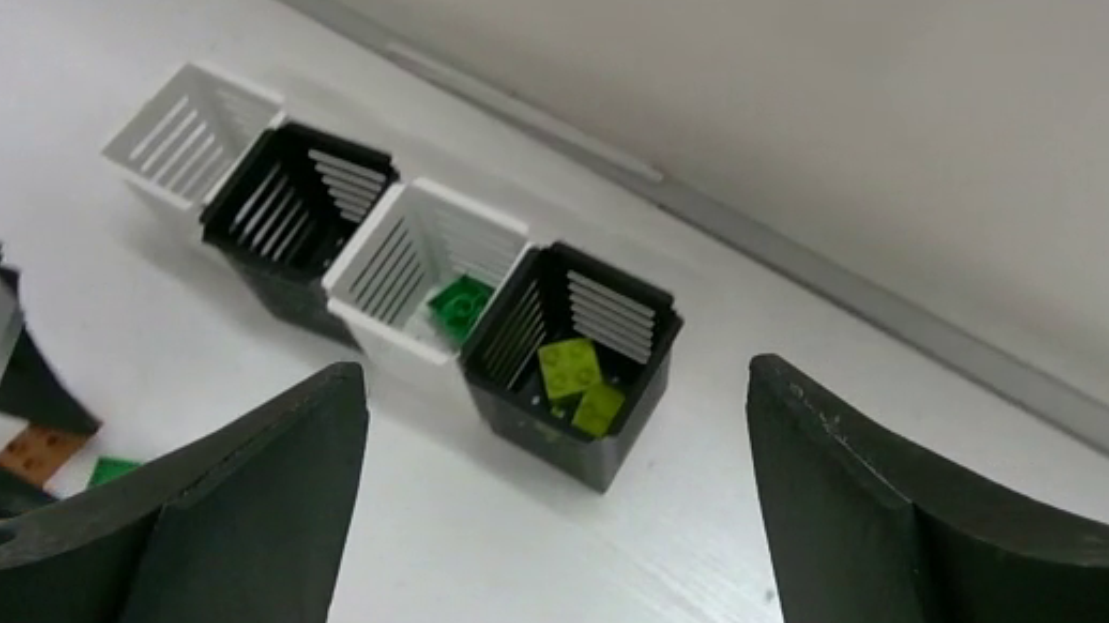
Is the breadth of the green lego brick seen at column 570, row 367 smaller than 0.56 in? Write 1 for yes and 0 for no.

0

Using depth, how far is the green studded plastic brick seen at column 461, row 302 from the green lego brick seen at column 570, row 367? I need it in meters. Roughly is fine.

0.08

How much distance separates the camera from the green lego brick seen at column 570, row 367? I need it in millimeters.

484

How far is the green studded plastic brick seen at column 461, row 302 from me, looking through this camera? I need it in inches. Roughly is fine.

20

